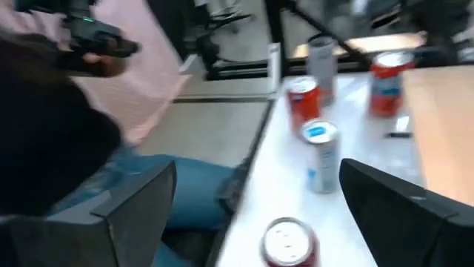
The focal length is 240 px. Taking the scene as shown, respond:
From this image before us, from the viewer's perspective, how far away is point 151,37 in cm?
200.5

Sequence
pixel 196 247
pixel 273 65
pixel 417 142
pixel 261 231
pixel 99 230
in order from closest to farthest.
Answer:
1. pixel 99 230
2. pixel 417 142
3. pixel 261 231
4. pixel 196 247
5. pixel 273 65

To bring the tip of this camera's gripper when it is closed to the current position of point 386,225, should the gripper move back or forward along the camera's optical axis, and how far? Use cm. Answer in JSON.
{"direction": "back", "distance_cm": 2.9}

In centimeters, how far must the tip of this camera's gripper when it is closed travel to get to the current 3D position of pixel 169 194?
3.9

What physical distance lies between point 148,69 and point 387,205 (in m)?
2.161

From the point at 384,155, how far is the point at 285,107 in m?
0.251

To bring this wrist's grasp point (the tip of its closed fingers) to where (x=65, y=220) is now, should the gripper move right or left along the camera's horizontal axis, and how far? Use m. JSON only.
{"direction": "left", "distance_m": 0.050}

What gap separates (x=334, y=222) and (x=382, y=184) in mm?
346

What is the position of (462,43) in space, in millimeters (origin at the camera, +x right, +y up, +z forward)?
(237, 94, 249)

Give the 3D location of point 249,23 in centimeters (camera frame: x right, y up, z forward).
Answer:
(19.3, 145.8, 317.7)

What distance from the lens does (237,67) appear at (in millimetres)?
800

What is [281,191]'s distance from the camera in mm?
452

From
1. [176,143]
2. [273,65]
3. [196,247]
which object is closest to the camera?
[196,247]

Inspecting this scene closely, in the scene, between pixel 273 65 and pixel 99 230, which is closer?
pixel 99 230

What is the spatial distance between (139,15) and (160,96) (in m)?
0.668

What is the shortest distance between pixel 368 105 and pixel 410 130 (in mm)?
94

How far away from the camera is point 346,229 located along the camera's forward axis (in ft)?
1.223

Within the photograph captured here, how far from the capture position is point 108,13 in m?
1.679

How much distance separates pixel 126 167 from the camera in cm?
56.2

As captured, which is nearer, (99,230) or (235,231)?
(99,230)

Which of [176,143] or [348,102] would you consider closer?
[348,102]

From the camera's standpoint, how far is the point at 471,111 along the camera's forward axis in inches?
11.17

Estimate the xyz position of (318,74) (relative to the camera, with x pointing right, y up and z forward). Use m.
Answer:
(0.180, 0.128, 0.521)

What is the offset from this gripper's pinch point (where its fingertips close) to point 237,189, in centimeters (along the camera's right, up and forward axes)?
(-0.8, -8.5, 33.4)

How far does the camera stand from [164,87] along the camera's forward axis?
7.182 feet

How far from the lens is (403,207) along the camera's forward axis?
0.239ft

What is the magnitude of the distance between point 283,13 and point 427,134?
1.463 ft
